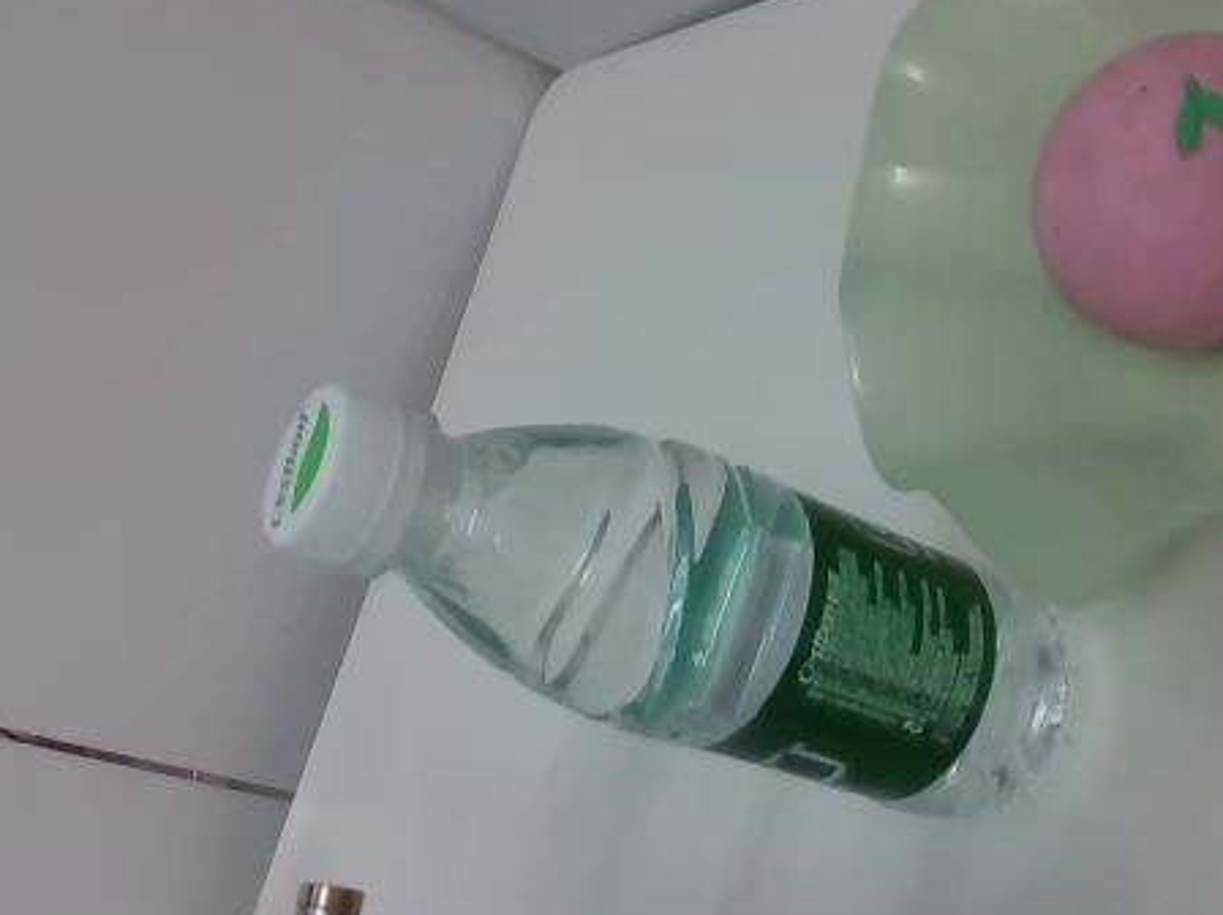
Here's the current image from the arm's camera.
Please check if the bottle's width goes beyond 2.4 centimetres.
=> Yes
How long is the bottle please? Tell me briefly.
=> My estimate is 18.0 centimetres.
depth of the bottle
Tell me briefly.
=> Around 31.7 centimetres.
